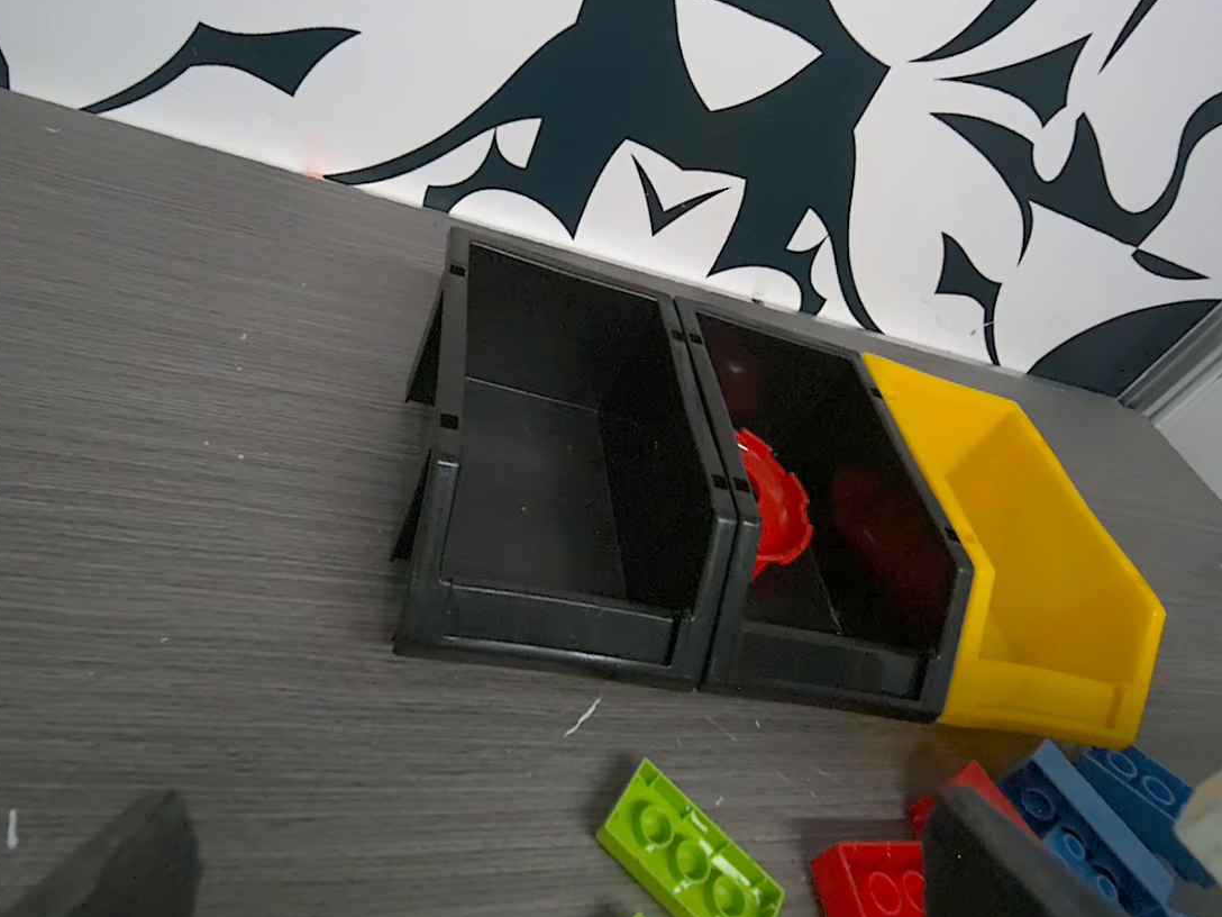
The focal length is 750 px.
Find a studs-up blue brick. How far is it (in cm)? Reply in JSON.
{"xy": [1124, 775], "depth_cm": 36.2}
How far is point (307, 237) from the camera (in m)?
0.46
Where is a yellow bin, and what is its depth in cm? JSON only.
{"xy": [1065, 620], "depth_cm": 40.2}
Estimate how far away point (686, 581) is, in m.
0.30
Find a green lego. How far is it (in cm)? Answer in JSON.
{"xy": [660, 836], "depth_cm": 27.2}
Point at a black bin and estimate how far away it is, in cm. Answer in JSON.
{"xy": [571, 523], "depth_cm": 37.2}
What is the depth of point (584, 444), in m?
0.42
